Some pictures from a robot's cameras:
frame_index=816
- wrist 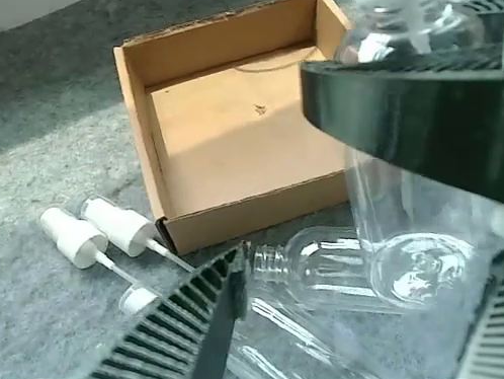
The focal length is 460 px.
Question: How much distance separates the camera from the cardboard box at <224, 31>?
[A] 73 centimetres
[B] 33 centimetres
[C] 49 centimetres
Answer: [B]

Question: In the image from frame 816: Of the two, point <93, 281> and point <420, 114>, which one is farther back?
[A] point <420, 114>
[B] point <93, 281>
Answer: [B]

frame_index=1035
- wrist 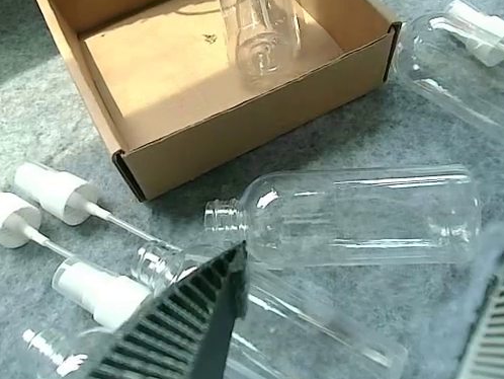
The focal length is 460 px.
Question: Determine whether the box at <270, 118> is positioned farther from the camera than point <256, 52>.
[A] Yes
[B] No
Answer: [B]

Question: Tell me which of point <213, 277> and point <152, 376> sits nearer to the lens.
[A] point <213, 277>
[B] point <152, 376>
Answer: [B]

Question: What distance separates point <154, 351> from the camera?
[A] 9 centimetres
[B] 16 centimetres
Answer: [A]

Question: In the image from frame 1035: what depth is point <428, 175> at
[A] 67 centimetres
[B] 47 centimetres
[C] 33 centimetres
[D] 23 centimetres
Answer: [D]

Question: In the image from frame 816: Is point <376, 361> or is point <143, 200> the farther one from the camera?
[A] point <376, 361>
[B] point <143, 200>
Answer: [B]

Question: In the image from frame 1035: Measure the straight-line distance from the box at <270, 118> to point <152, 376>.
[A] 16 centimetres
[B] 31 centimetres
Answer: [A]

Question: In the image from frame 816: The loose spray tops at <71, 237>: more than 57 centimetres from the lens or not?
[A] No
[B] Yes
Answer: [A]

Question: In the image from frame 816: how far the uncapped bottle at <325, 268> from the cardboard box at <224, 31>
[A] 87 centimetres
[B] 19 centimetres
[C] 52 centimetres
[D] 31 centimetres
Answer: [B]

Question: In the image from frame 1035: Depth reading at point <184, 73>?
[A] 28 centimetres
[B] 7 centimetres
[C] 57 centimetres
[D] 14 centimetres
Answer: [A]

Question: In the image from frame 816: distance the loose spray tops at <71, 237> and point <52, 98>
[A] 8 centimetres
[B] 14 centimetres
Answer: [B]

